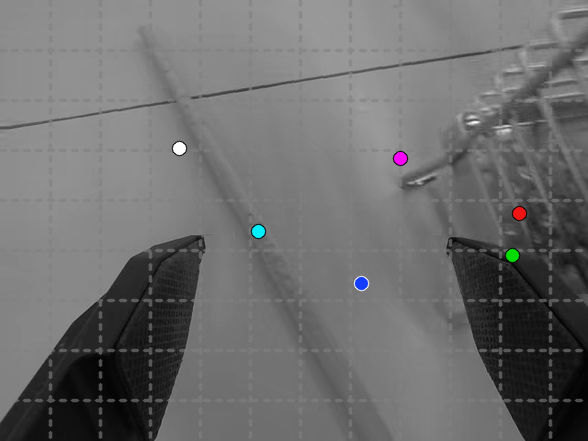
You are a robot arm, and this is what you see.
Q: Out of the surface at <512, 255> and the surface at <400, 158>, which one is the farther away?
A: the surface at <400, 158>
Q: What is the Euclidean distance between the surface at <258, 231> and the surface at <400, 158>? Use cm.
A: 6.7 centimetres
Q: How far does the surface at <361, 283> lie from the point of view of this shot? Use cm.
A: 12.9 centimetres
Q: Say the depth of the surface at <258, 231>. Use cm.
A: 12.9 centimetres
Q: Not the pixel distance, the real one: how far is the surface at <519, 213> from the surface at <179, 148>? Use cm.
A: 12.6 centimetres
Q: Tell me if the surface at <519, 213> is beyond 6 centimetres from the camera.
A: yes
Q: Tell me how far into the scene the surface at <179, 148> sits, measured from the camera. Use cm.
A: 13.6 centimetres
